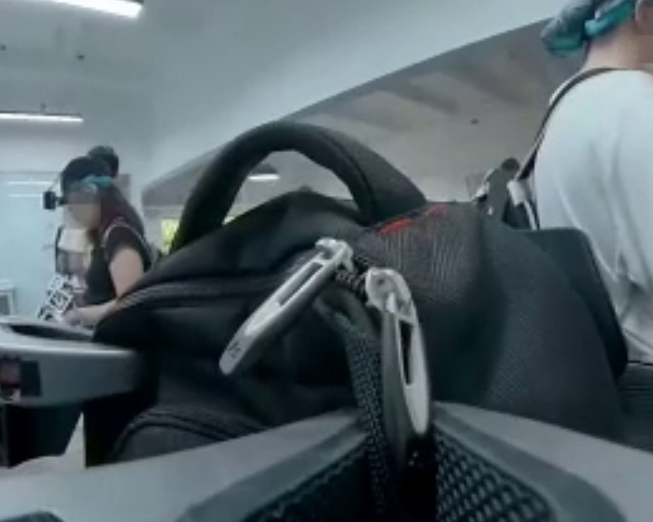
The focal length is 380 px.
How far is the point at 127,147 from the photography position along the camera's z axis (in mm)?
5823

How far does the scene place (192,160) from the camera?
4675 millimetres

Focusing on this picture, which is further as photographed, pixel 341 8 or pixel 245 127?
pixel 245 127

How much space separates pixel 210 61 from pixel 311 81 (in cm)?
197.2

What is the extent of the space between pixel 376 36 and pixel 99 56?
419.6 centimetres

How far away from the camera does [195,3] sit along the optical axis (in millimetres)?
3493

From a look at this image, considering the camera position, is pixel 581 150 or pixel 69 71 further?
pixel 69 71

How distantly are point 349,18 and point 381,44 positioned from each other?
0.425m

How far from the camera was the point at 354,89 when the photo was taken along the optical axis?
255.6 centimetres

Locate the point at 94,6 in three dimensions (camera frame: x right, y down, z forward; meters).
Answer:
(-1.738, -1.734, 2.257)

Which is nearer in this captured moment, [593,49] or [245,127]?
[593,49]

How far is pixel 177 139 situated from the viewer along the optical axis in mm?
5010

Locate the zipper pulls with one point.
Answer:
(291, 296)

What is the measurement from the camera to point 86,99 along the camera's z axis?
5.404 meters

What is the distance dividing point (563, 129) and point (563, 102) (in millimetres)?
62

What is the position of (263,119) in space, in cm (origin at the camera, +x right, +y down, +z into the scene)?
(-60.4, -127.5, 337.5)

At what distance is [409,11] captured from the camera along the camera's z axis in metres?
2.073

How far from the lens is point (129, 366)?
7.92 inches
